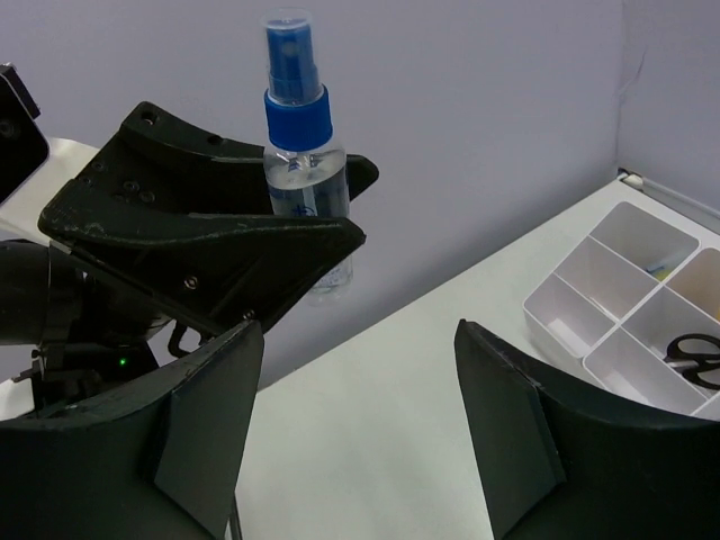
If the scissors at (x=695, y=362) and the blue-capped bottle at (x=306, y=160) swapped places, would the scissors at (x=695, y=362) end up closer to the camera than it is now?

Yes

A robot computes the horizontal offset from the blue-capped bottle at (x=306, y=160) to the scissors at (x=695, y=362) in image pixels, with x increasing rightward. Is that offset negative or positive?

Positive

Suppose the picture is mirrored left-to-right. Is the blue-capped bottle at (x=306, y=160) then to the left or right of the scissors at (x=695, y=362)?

Right

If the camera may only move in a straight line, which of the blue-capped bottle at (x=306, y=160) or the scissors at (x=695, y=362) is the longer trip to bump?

The scissors

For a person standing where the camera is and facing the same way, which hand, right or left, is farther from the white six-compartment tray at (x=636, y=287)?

Left

